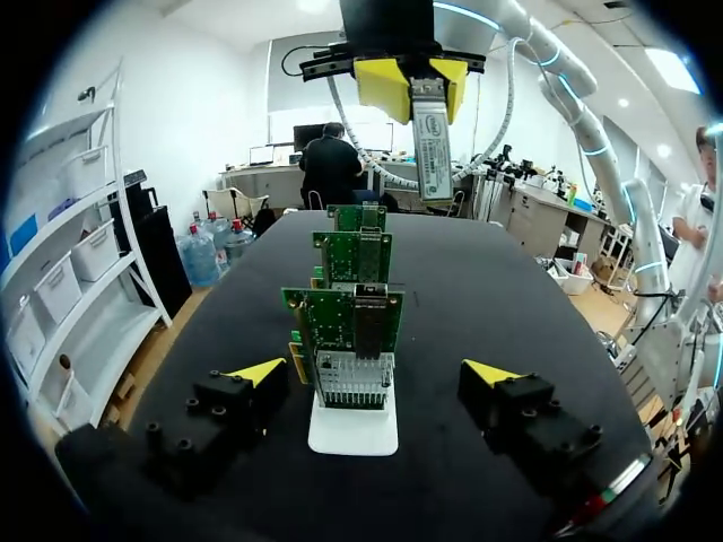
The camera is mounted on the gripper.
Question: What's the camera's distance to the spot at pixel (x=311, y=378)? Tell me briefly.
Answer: Measured from the camera, the spot at pixel (x=311, y=378) is 0.5 feet away.

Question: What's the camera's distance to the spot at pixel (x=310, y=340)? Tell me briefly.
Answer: Measured from the camera, the spot at pixel (x=310, y=340) is 0.4 feet away.

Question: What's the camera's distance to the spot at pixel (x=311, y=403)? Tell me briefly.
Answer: Measured from the camera, the spot at pixel (x=311, y=403) is 0.7 feet away.

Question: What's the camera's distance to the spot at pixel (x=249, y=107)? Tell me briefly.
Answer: Measured from the camera, the spot at pixel (x=249, y=107) is 7.5 feet away.

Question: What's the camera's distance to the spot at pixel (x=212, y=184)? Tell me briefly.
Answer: Measured from the camera, the spot at pixel (x=212, y=184) is 6.6 feet away.

